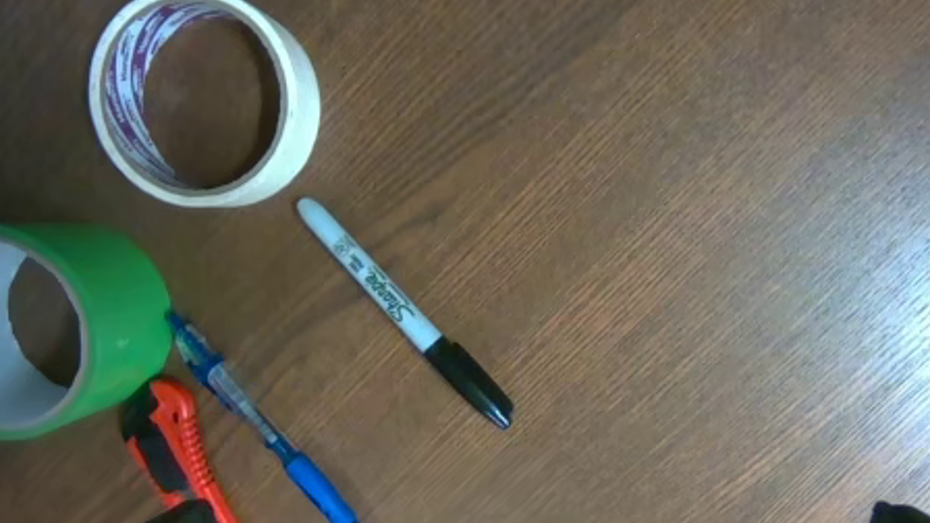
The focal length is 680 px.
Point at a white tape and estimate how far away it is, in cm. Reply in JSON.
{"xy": [171, 7], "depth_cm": 28.3}
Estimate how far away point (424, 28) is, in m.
0.29
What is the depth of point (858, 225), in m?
0.29
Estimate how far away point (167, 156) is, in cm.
30.7
